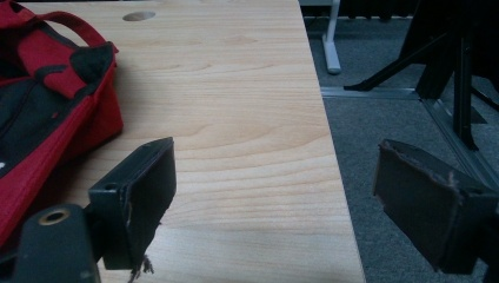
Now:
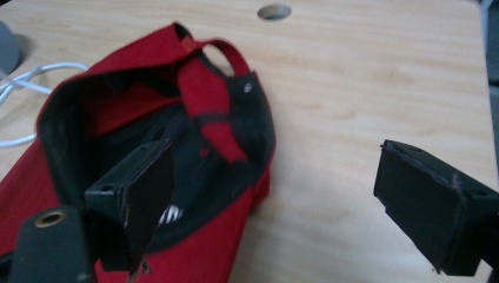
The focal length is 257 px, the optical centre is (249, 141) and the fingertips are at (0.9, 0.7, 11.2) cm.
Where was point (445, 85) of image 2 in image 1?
[279, 40]
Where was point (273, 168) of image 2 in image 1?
[133, 111]
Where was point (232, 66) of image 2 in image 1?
[85, 40]
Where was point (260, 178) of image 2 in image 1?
[97, 90]
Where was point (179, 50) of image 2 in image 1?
[13, 18]
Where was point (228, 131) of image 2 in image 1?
[71, 71]
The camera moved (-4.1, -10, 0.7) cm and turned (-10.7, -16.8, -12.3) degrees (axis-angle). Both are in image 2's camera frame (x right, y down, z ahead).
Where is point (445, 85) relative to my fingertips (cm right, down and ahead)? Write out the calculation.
In image 1: (279, 40)
Lens distortion: small
Without the rotation = (279, 40) rotated by (10.7, 16.8, 12.3) degrees = (400, -15)
Shift in y = -15 - 85 = -100 px
Pixels from centre = -15 - 141 = -156 px
Depth = (focal length * move down - pixels from centre * move ahead) / shift = (257 * (-10) - (-156) * 0.7) / (-100) = (-2570 - (-109.2)) / (-100) = -2460.8 / (-100) = 24.6 cm
Right of the camera ≈ 19.0 cm
Down from the camera ≈ -5.4 cm
Offset = (right, down, depth) - fingertips = (19.0, -5.4, 24.6) - (0.9, 0.7, 11.2) = (18.1, -6.1, 13.4) cm
Between the fingers? no
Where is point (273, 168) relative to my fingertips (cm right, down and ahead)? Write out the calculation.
In image 1: (133, 111)
Lens distortion: small
Without the rotation = (133, 111) rotated by (10.7, 16.8, 12.3) degrees = (225, 49)
Shift in y = 49 - 168 = -119 px
Pixels from centre = 49 - 141 = -92 px
Depth = (focal length * move down - pixels from centre * move ahead) / shift = (257 * (-10) - (-92) * 0.7) / (-119) = (-2570 - (-64.4)) / (-119) = -2505.6 / (-119) = 21.1 cm
Right of the camera = (x - centre x) * depth / focal length = (273 - 249) * 21.1 / 257 = 2.0 cm
Down from the camera = (y - centre y) * depth / focal length = (168 - 141) * 21.1 / 257 = 2.2 cm
Offset = (right, down, depth) - fingertips = (2.0, 2.2, 21.1) - (0.9, 0.7, 11.2) = (1.1, 1.5, 9.9) cm
Between the fingers? no
